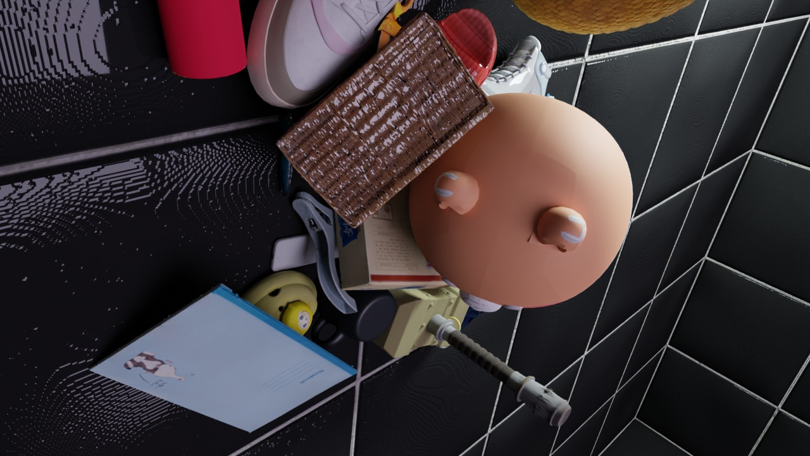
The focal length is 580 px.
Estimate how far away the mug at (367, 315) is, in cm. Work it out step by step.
Endpoints: (314, 316), (394, 316)
True size ≈ 11.1 cm
Apparent size = 394 - 314 = 80 px
Distance = focal length * true size / apparent size = 580 * 11.1 / 80 = 80.5 cm
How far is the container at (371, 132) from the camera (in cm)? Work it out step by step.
Endpoints: (310, 187), (459, 56)
True size ≈ 20.5 cm
Apparent size = sqrt((459 - 310)^2 + (187 - 56)^2) = 198 px
Distance = focal length * true size / apparent size = 580 * 20.5 / 198 = 60.1 cm
